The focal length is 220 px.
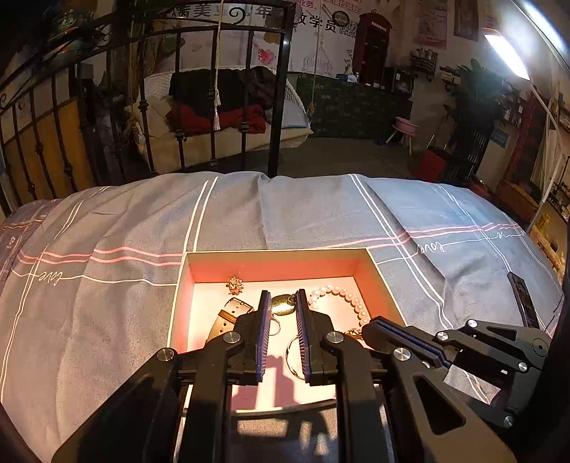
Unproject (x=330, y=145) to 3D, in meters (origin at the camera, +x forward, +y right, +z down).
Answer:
(2.084, 0.468, -0.975)

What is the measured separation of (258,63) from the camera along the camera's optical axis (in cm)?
178.1

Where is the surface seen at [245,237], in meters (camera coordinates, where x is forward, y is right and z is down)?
(0.293, -0.053, -0.004)

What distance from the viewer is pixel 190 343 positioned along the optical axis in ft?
0.589

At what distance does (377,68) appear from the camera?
6.882 ft

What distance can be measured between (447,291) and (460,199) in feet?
1.353

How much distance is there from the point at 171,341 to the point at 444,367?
0.178 metres

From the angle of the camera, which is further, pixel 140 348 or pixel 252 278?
pixel 252 278

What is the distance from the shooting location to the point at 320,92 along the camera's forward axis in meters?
1.902

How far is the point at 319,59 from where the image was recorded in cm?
193.7

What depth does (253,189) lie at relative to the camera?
14.59 inches

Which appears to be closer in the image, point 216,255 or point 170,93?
point 216,255

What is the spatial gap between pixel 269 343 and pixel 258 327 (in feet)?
0.399

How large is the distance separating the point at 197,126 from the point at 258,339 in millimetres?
1255

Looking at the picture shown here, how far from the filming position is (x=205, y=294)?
0.225 metres

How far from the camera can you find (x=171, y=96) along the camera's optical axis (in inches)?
41.88

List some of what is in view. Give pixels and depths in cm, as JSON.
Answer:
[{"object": "wicker seat", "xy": [193, 149], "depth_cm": 104.3}, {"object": "open box", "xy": [383, 287], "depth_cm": 20.0}, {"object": "gold pendant", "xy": [283, 303], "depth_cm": 12.5}]

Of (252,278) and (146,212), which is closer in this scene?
(252,278)
